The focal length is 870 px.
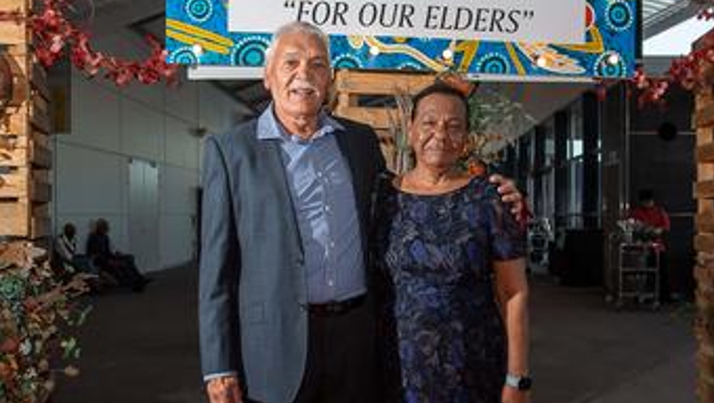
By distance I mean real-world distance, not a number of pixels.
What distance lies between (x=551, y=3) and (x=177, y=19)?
1.53 metres

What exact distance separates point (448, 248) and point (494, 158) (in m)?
1.99

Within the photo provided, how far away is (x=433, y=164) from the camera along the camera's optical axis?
83.0 inches

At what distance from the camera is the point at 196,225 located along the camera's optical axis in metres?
20.5

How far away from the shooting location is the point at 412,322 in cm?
208

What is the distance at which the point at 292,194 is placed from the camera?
2052 mm

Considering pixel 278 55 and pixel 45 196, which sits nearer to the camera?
pixel 278 55

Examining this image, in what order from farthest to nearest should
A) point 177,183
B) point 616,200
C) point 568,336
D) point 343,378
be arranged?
1. point 177,183
2. point 616,200
3. point 568,336
4. point 343,378

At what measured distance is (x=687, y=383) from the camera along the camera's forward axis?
232 inches

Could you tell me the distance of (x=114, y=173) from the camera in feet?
45.3

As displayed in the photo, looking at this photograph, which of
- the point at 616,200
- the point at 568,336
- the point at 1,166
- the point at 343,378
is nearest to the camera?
the point at 343,378

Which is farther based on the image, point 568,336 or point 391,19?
point 568,336

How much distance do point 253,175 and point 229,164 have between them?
0.20ft

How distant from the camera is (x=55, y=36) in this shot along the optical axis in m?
3.50

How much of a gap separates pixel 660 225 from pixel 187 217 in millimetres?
11497

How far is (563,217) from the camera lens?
17205 millimetres

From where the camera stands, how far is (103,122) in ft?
44.1

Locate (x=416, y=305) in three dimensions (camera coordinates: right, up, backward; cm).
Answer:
(14, -25, -207)

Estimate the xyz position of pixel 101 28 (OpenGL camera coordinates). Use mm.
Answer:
(-3604, 2455, -12199)

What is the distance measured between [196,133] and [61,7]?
16406mm

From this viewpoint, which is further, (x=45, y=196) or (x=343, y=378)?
(x=45, y=196)

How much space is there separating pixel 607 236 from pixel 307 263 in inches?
423

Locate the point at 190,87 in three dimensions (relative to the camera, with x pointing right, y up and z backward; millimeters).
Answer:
(-3627, 2500, -18805)
